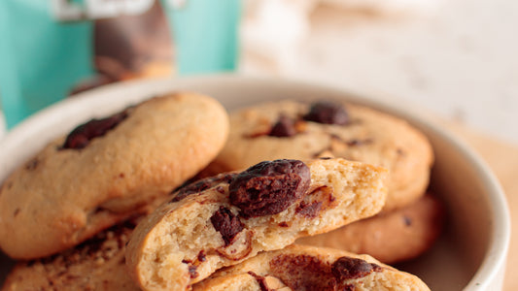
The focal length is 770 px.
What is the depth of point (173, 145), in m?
0.236
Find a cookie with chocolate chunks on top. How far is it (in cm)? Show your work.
Position in the image: (329, 141)
Opposite edges: (230, 125), (432, 156)
Size in the image = √((432 - 230)² + (156 - 125)²) = 204 px
Real size ≈ 7.0 cm
Depth = focal length · real size / size in the image = 770 · 7.0 / 204 = 26.4 cm
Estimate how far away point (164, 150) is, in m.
0.235
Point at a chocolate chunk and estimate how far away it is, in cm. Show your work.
Position in the image: (269, 187)
Opposite edges: (230, 201), (310, 174)
Size in the image = √((310 - 230)² + (201 - 174)²) = 84 px
Real size ≈ 2.2 cm
Depth = focal length · real size / size in the image = 770 · 2.2 / 84 = 20.2 cm
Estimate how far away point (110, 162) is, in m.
0.235
